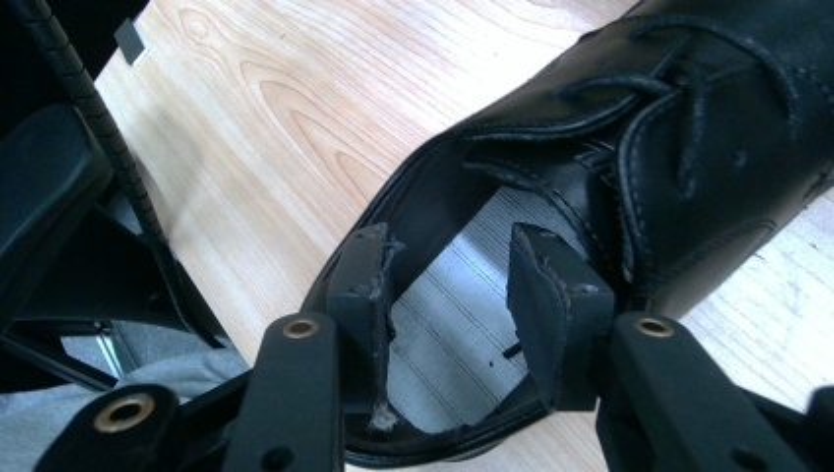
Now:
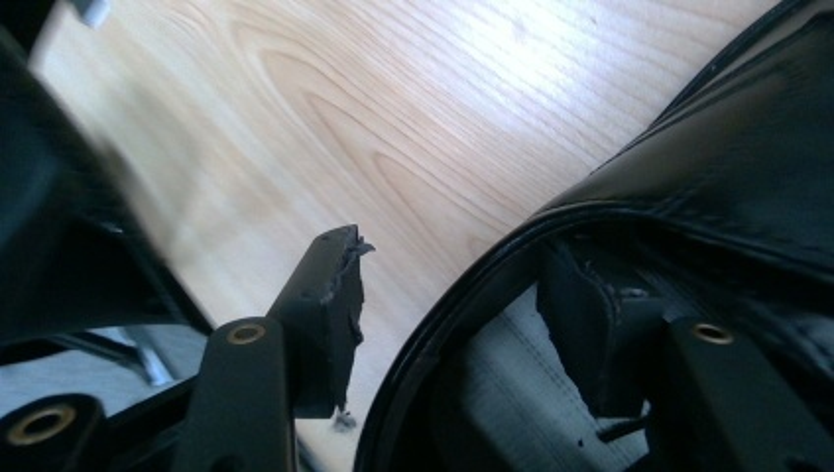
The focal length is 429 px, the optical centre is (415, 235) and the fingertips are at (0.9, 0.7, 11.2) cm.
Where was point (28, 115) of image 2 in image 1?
[77, 113]
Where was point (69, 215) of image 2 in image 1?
[88, 204]
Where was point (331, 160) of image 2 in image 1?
[305, 159]
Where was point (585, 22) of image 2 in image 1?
[489, 56]
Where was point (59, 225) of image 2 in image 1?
[79, 210]
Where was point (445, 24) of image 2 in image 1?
[393, 58]
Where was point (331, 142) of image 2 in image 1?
[306, 146]
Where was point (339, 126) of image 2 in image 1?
[313, 134]
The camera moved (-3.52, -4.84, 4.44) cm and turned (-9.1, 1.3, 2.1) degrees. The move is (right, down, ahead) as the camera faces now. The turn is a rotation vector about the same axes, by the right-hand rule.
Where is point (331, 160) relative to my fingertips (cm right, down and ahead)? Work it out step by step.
In image 1: (305, 159)
Lens distortion: small
Corrected for the turn = (305, 159) rotated by (9.1, -1.3, -2.1) degrees = (286, 90)
Disparity in y = 90 - 160 = -70 px
Pixels from centre = 90 - 235 = -145 px
Depth = (focal length * move down - pixels from centre * move ahead) / disparity = (429 * (-4.84) - (-145) * 4.44) / (-70) = (-2076.36 - (-643.8)) / (-70) = -1432.56 / (-70) = 20.5 cm
Right of the camera = (x - centre x) * depth / focal length = (331 - 415) * 20.5 / 429 = -4.0 cm
Down from the camera = (y - centre y) * depth / focal length = (160 - 235) * 20.5 / 429 = -3.6 cm
Offset = (right, down, depth) - fingertips = (-4.0, -3.6, 20.5) - (0.9, 0.7, 11.2) = (-4.9, -4.3, 9.3) cm
Between the fingers? no
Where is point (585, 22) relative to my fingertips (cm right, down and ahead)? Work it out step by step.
In image 1: (489, 56)
Lens distortion: small
Corrected for the turn = (489, 56) rotated by (9.1, -1.3, -2.1) degrees = (476, -32)
Disparity in x = 476 - 585 = -109 px
Pixels from centre = 476 - 415 = 61 px
Depth = (focal length * move right - pixels from centre * move ahead) / disparity = (429 * (-3.52) - 61 * 4.44) / (-109) = (-1510.08 - 270.84) / (-109) = -1780.92 / (-109) = 16.3 cm
Right of the camera = (x - centre x) * depth / focal length = (585 - 415) * 16.3 / 429 = 6.5 cm
Down from the camera = (y - centre y) * depth / focal length = (22 - 235) * 16.3 / 429 = -8.1 cm
Offset = (right, down, depth) - fingertips = (6.5, -8.1, 16.3) - (0.9, 0.7, 11.2) = (5.6, -8.8, 5.1) cm
Between the fingers? no
